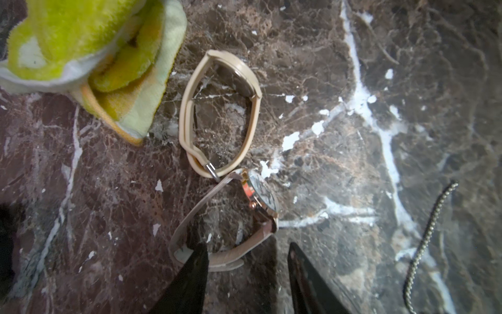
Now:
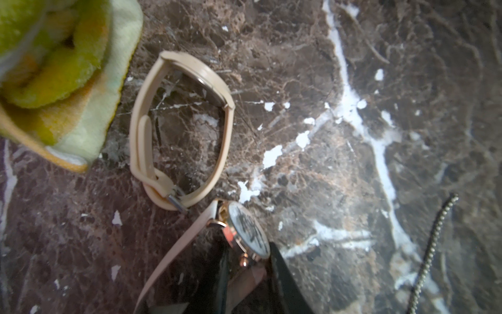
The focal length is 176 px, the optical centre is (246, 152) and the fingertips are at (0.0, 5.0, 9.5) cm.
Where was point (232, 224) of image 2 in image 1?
[251, 185]
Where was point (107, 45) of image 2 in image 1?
[160, 45]
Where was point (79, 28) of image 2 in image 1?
[142, 31]
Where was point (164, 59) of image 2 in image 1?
[209, 55]
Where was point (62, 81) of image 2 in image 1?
[128, 72]
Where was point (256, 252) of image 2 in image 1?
[269, 207]
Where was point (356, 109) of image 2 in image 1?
[366, 103]
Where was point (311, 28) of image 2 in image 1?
[329, 33]
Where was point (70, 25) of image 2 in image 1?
[135, 29]
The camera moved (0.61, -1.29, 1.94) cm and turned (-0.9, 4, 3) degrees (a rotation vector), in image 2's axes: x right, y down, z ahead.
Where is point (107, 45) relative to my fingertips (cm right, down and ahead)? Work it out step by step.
Match in image 1: (160, 45)
Lens distortion: small
With the camera's turn undone = (160, 45) rotated by (0.9, -4, -3) degrees = (137, 42)
Shift in x = 137 - 107 = 30 px
Pixels from centre = 137 - 246 = -109 px
Depth = (focal length * move right - pixels from centre * move ahead) / shift = (176 * 0.61 - (-109) * 1.94) / 30 = (107.36 - (-211.46)) / 30 = 318.82 / 30 = 10.6 cm
Right of the camera: about -8.4 cm
Down from the camera: about -6.0 cm
From the fingertips = (right, down, depth) - fingertips = (-8.4, -6.0, 10.6) - (0.0, 5.0, 9.5) = (-8.4, -11.0, 1.1) cm
Would the fingertips close on that exact spot? no
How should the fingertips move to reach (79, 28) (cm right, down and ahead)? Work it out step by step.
Match in image 1: (142, 31)
Lens distortion: small
With the camera's turn undone = (142, 31) rotated by (0.9, -4, -3) degrees = (117, 27)
Shift in x = 117 - 79 = 38 px
Pixels from centre = 117 - 246 = -129 px
Depth = (focal length * move right - pixels from centre * move ahead) / shift = (176 * 0.61 - (-129) * 1.94) / 38 = (107.36 - (-250.26)) / 38 = 357.62 / 38 = 9.4 cm
Right of the camera: about -8.9 cm
Down from the camera: about -6.2 cm
From the fingertips = (right, down, depth) - fingertips = (-8.9, -6.2, 9.4) - (0.0, 5.0, 9.5) = (-8.9, -11.2, -0.1) cm
Would the fingertips close on that exact spot? no
